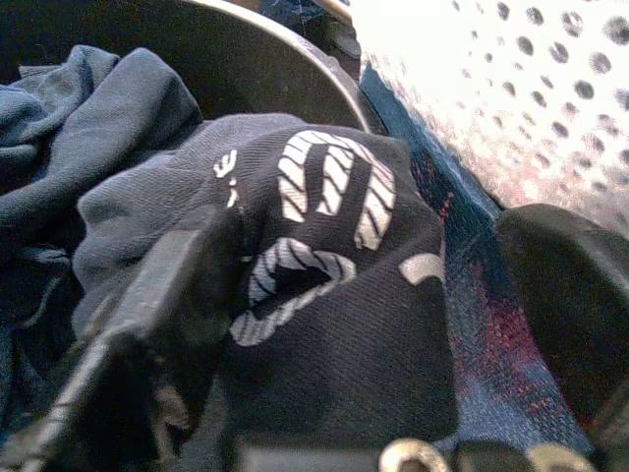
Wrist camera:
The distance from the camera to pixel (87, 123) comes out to 7.4 inches.
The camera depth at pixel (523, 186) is 4.9 inches.
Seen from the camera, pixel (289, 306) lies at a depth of 3.6 inches.
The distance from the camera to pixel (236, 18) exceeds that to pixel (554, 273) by 5.7 inches.
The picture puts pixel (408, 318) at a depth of 3.3 inches.
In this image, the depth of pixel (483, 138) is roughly 5.1 inches.
